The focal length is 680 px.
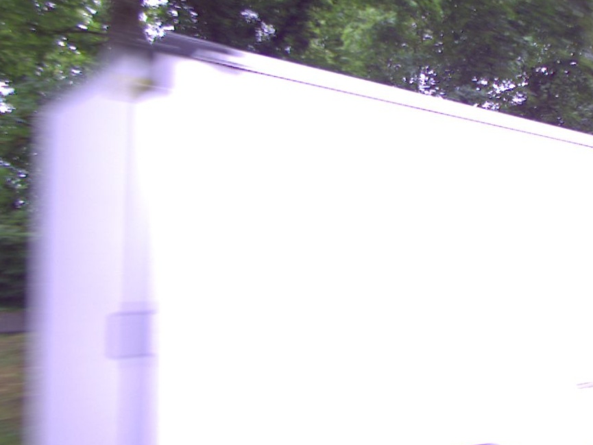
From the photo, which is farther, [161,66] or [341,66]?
[341,66]

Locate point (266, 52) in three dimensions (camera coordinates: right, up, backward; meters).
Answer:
(-0.09, 0.52, -2.23)

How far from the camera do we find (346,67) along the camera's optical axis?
2307mm

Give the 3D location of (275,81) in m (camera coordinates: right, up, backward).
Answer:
(-0.06, 0.43, -2.26)

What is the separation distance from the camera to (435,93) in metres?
2.59

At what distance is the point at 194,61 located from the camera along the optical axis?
214 centimetres

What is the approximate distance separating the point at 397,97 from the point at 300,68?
41 cm

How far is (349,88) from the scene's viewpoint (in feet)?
7.93

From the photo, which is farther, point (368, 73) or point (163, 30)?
point (368, 73)

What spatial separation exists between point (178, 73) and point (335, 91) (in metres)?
0.57

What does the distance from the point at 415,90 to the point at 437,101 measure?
0.12 m

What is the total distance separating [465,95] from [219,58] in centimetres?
97

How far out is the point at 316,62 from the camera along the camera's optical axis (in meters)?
2.28

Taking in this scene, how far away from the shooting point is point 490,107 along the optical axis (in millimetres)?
2761

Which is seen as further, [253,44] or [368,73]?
[368,73]

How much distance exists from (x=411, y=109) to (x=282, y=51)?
0.61 meters

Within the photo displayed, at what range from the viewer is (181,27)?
2.00 m

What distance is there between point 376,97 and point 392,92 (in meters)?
0.06

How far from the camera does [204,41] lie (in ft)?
6.84

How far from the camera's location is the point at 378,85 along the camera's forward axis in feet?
8.03

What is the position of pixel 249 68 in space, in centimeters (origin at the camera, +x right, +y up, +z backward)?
(-14, 46, -221)
